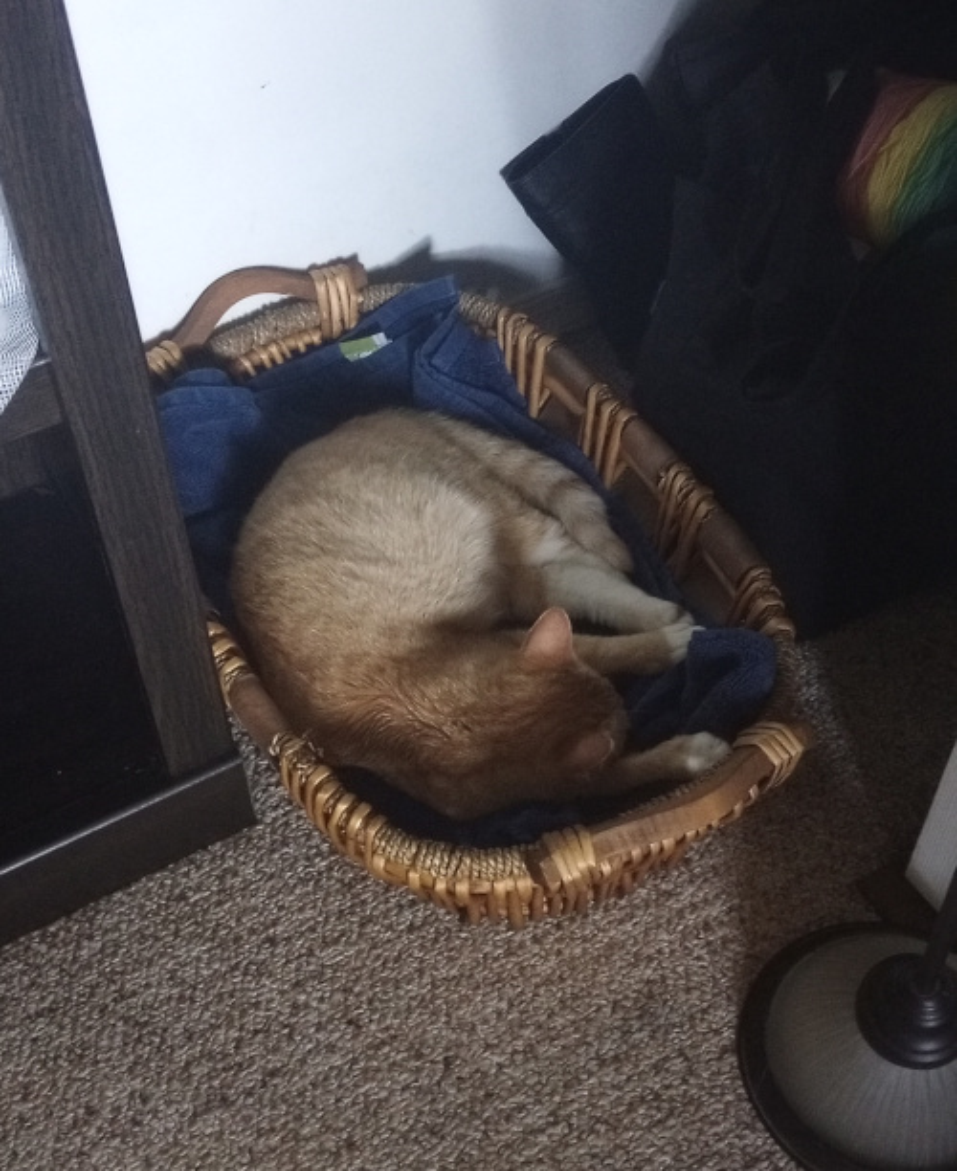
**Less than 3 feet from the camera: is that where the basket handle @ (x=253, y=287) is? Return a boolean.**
False

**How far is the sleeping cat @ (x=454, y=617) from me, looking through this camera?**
About 4.7 feet.

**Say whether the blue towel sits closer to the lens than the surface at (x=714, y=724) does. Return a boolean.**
False

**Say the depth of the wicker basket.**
About 5.0 feet.

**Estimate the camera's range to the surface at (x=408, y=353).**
About 5.3 feet.

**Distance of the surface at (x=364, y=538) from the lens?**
About 4.7 feet.

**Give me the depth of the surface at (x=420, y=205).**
About 5.5 feet.

